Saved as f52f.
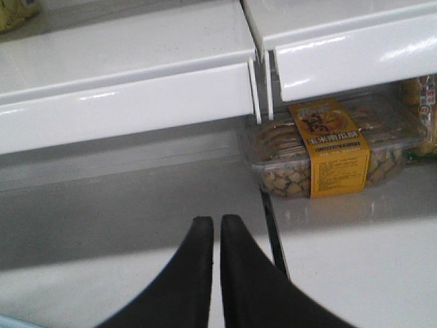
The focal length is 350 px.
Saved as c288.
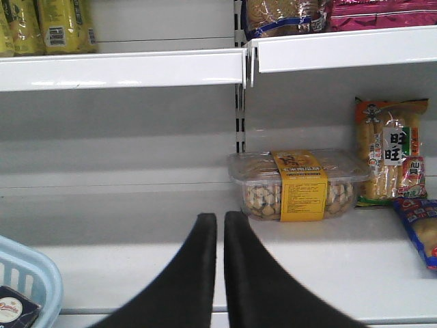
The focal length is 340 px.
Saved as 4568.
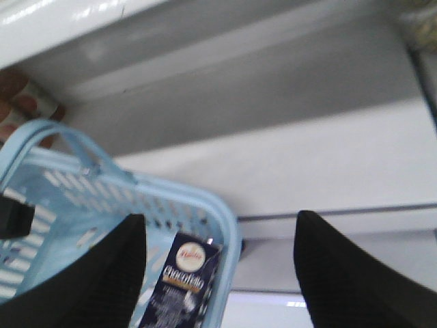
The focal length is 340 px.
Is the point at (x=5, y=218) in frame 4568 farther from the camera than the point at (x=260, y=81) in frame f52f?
Yes.
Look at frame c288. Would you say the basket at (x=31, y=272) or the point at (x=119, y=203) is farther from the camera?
The point at (x=119, y=203).
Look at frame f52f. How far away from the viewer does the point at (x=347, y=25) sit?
About 17.6 cm.
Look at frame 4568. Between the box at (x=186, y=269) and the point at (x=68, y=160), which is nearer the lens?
The box at (x=186, y=269).
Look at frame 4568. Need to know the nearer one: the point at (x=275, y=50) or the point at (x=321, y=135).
The point at (x=321, y=135).
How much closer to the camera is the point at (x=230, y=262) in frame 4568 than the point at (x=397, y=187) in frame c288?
34.5 cm.
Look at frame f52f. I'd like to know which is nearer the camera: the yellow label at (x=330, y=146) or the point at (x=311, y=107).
The yellow label at (x=330, y=146).
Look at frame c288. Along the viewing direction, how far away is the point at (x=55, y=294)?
About 33.6 cm.
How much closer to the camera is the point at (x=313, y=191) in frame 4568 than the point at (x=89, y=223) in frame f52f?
20.1 cm.
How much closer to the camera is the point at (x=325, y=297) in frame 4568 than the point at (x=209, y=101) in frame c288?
58.8 cm.
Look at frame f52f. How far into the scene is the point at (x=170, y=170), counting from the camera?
About 64.7 cm.
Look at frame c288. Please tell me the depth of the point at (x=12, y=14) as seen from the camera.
About 46.6 cm.
